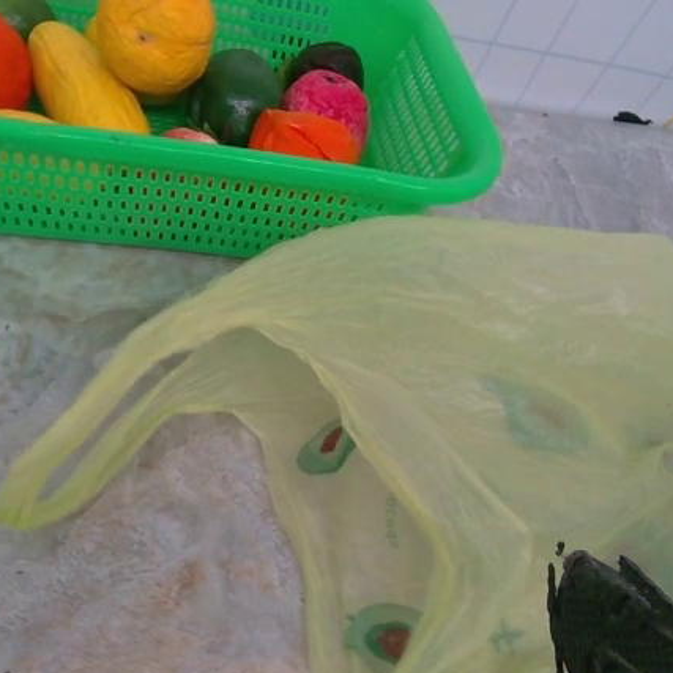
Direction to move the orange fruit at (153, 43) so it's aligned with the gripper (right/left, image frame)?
right
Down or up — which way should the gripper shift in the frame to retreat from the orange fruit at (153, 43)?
down
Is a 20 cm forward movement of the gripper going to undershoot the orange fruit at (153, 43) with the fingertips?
yes
